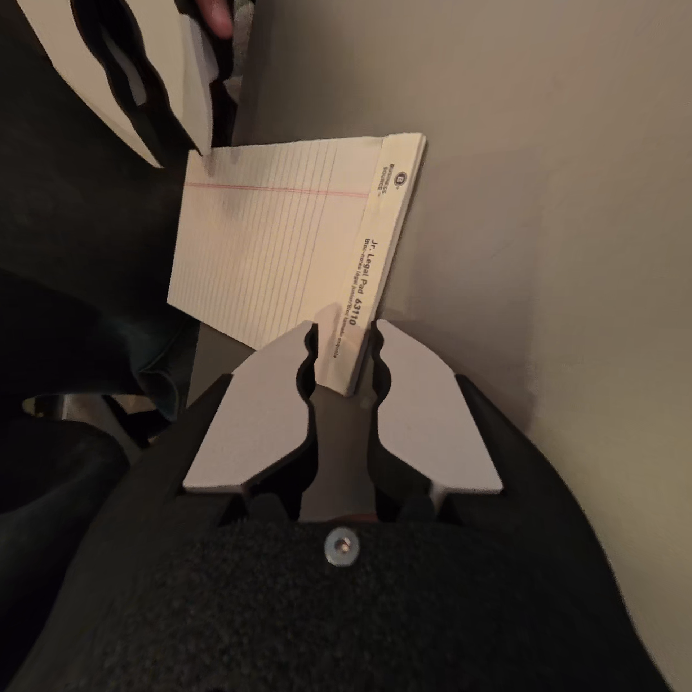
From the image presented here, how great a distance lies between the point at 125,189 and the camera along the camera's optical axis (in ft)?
0.899

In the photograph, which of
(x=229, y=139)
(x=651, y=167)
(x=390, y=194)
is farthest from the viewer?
(x=229, y=139)

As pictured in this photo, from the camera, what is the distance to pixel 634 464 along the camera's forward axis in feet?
0.309

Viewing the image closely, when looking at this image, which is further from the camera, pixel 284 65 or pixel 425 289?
pixel 284 65

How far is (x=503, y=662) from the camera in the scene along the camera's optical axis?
38 millimetres

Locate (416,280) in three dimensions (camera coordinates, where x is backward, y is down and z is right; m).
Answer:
(-0.135, -0.030, 0.033)

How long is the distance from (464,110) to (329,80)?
8.5 cm

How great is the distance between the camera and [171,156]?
0.924ft

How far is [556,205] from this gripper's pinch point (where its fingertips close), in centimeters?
9.5

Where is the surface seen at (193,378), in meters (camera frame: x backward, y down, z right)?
(-0.245, 0.027, -0.129)

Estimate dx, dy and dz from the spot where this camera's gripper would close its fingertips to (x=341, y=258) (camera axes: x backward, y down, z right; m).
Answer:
(-0.015, -0.038, -0.002)

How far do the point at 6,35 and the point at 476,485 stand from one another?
388 millimetres

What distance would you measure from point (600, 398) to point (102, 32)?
28.6 cm

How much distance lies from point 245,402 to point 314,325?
4.7 cm

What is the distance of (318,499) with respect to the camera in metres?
0.171

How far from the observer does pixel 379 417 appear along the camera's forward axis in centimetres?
7.8

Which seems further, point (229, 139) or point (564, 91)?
point (229, 139)

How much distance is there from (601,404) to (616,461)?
19 mm

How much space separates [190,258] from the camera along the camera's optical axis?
0.242 m

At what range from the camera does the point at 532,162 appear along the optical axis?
0.108 meters

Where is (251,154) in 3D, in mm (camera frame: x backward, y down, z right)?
(-198, -131, -64)

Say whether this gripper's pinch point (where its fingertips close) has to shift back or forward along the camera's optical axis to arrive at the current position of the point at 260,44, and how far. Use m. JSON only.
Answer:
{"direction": "forward", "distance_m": 0.047}

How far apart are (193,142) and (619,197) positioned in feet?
0.665

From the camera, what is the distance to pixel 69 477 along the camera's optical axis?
24.7 cm

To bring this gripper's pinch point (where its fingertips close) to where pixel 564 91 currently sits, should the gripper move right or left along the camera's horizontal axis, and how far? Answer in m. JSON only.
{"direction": "right", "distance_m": 0.078}

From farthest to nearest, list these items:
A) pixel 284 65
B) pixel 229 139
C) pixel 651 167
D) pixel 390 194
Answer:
pixel 229 139
pixel 284 65
pixel 390 194
pixel 651 167

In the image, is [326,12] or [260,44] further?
[260,44]
